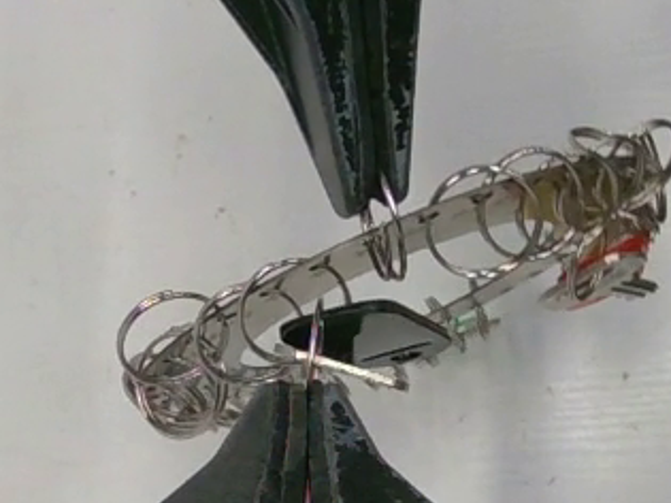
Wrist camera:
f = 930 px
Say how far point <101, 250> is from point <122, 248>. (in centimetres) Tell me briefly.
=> Roughly 1.1 cm.
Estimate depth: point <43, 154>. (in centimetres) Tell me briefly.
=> It's about 44.1 cm away.
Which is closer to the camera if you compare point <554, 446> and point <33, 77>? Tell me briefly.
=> The nearer one is point <554, 446>.
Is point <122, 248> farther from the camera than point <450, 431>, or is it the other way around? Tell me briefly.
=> Point <122, 248> is more distant.
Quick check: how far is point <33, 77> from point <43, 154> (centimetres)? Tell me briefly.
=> I get 4.1 cm.
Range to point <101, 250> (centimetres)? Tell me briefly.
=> The camera is 42.1 cm from point <101, 250>.
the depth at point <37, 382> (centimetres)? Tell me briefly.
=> Estimated at 41.7 cm.
